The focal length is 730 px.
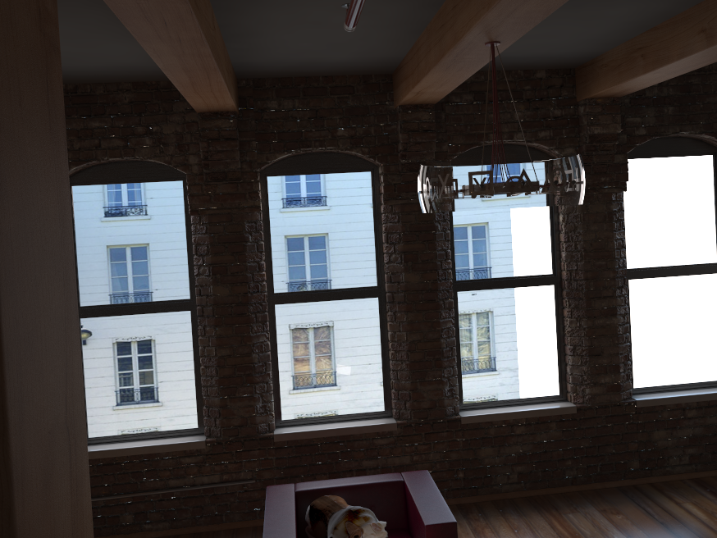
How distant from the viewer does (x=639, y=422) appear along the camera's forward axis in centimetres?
595

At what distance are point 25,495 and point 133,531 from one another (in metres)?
5.23

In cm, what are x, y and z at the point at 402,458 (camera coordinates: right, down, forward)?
(35, 148, 576)

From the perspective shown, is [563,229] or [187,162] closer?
[187,162]

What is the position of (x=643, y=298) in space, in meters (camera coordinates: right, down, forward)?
(2.39, 0.25, 6.05)

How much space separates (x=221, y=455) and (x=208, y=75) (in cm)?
300

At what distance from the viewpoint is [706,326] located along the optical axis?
6123 mm

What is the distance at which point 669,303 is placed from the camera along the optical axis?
6.08 m

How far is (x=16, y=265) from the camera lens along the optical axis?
0.83 meters

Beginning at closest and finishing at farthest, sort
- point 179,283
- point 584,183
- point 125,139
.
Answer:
point 584,183 → point 125,139 → point 179,283

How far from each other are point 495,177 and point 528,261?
2.94 m

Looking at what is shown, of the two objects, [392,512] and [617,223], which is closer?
[392,512]

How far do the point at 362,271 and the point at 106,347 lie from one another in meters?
2.05

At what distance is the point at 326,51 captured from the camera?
464 cm

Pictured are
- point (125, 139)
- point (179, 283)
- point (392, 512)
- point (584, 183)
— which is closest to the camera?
point (584, 183)

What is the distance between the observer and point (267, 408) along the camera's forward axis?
568cm

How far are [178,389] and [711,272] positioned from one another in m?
4.50

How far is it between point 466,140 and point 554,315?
1633 millimetres

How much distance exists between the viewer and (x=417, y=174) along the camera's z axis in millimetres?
5579

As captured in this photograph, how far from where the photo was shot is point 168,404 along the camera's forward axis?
5.72 m

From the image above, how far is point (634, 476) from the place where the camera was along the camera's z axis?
596cm

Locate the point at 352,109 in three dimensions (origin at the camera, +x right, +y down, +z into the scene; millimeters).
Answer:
(-47, -1217, 5496)

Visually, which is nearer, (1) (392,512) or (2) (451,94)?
(1) (392,512)
